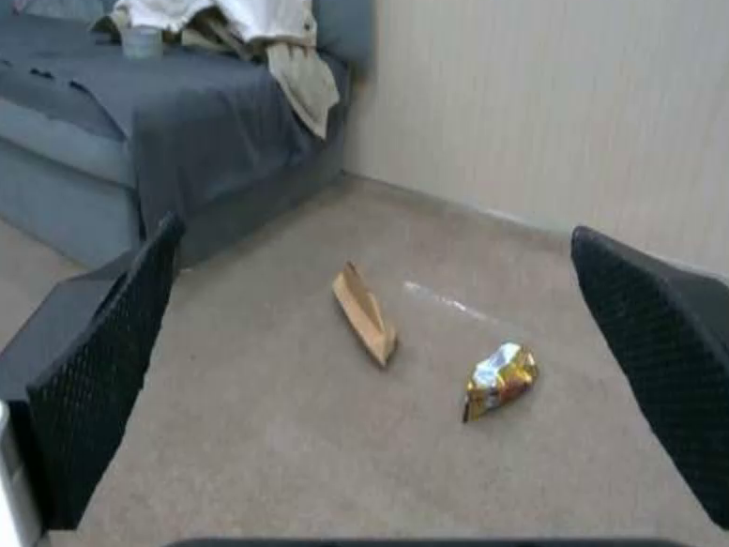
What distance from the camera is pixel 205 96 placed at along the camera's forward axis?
832 mm

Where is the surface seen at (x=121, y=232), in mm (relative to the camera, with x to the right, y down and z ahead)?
(-434, -55, 796)

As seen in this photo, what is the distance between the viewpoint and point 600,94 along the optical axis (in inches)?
40.71

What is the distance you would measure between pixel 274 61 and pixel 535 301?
0.660 m

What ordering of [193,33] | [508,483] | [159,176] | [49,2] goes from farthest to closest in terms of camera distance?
[49,2], [193,33], [159,176], [508,483]

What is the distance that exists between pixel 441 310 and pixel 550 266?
30.7 cm

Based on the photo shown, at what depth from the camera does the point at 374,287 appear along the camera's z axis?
3.003 ft

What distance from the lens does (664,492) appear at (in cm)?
58.8

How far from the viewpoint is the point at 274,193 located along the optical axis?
1091mm

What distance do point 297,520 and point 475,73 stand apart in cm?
91.9

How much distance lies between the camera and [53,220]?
0.911 m

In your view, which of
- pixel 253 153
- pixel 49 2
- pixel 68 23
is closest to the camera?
pixel 253 153

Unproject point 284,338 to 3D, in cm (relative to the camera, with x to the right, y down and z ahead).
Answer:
(-13.6, 8.2, 77.4)

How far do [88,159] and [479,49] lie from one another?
879 mm

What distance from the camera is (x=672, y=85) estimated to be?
0.973m

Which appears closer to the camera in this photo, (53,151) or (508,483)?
(508,483)

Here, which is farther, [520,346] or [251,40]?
[251,40]

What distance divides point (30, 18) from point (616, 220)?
5.639 ft

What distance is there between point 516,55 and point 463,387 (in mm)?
675

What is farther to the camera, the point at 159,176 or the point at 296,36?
the point at 296,36

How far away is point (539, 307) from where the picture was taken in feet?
2.937

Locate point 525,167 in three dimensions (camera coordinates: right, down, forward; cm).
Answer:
(39.8, -19.7, 115.0)

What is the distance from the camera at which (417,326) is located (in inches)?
32.37
